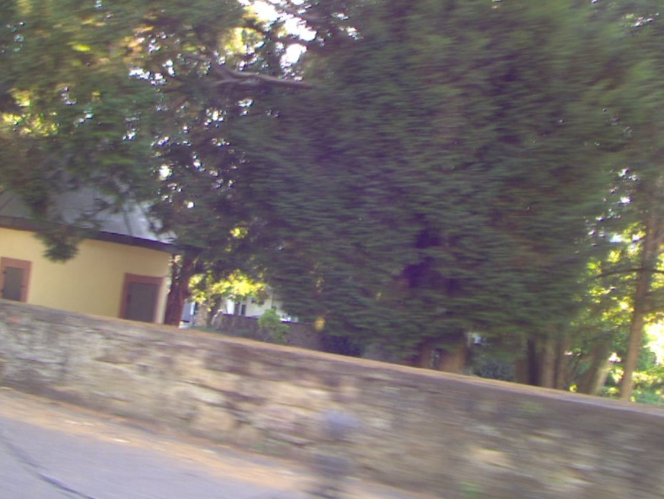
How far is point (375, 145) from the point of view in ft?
27.5

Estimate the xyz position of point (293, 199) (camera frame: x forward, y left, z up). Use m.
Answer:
(8.70, 0.45, 0.54)

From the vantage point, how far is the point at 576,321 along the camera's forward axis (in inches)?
368

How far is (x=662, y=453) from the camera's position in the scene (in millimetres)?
4830

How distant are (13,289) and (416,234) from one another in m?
9.21

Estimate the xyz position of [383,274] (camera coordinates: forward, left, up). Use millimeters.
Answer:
(8692, -581, -287)

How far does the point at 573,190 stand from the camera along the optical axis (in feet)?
28.6

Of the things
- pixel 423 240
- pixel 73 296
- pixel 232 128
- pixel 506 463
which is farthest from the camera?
pixel 73 296

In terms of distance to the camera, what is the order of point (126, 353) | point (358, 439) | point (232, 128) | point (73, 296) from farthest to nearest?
point (73, 296) > point (232, 128) > point (126, 353) > point (358, 439)

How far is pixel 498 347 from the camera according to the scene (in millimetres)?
9243

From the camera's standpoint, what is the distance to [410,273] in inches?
387

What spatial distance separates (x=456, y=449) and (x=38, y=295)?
35.6ft

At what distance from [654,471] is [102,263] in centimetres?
1161

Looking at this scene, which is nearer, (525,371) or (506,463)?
(506,463)

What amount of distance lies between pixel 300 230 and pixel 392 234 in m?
1.10

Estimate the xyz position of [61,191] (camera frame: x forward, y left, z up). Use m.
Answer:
(10.20, 3.75, 0.77)

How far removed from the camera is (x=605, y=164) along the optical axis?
29.4ft

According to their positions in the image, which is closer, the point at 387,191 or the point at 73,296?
the point at 387,191

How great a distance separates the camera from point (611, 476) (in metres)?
4.96

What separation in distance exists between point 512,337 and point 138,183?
5.25m

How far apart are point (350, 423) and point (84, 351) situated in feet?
9.81

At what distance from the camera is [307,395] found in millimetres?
6065

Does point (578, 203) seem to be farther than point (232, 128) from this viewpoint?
No
